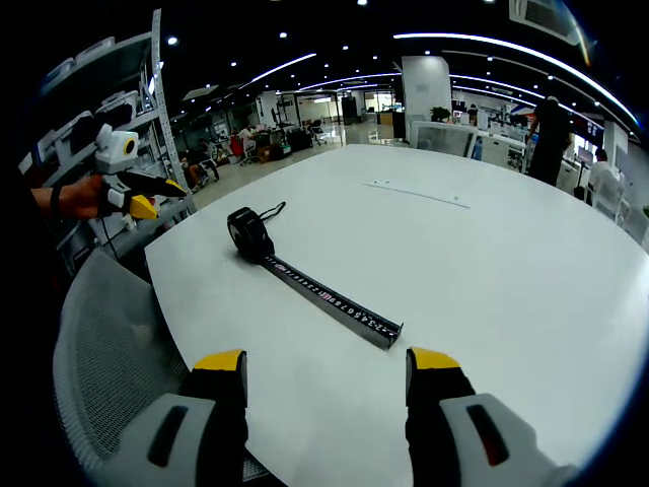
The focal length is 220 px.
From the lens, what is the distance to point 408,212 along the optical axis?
43.4 cm

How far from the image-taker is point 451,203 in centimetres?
45.0

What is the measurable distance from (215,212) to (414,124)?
102.6 centimetres

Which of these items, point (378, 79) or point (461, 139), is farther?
point (378, 79)

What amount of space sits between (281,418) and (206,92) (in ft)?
21.075

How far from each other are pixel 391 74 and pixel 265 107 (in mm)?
3784

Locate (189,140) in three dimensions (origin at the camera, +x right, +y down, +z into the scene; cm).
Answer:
(-399.9, -317.2, 461.5)

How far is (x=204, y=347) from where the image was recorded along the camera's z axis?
0.229 metres

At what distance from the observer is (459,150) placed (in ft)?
3.231

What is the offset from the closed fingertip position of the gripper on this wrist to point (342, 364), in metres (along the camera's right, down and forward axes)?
(0.011, 0.058, 0.077)

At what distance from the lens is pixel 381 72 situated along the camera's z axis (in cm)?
437.2

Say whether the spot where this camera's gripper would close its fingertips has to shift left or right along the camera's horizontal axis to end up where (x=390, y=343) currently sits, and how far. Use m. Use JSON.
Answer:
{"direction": "right", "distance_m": 0.061}

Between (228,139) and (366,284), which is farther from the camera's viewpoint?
(228,139)

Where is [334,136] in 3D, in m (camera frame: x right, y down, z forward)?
(0.152, -2.915, 4.925)

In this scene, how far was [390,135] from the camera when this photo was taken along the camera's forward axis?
4567 mm

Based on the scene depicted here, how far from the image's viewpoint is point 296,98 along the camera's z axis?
5043 millimetres

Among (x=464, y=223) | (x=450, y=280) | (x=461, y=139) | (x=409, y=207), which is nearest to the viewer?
(x=450, y=280)

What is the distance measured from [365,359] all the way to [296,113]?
20.902ft

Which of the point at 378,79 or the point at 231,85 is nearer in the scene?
the point at 231,85

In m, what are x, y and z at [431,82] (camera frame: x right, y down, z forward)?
(2.456, -3.996, 3.474)

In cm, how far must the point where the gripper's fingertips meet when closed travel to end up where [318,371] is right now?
9.9

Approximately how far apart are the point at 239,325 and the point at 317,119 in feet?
20.542

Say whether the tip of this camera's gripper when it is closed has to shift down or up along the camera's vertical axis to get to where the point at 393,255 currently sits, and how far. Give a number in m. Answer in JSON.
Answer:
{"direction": "up", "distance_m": 0.055}

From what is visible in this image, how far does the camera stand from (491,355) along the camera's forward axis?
168 millimetres

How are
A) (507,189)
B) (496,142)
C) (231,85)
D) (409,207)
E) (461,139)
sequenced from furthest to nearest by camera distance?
(231,85) → (496,142) → (461,139) → (507,189) → (409,207)

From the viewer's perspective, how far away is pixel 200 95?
3798mm

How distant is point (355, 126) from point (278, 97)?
2521 mm
